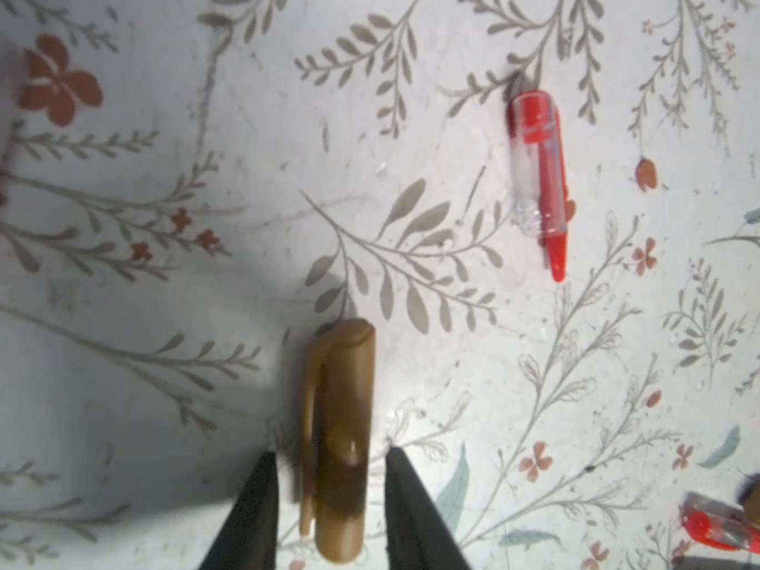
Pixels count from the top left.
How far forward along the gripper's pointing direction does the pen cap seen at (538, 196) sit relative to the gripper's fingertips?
About 3.9 centimeters.
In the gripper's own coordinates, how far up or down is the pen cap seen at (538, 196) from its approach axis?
Move 5.4 centimeters up.
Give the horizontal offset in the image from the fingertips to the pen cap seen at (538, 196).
Maybe 5.9 centimeters right.
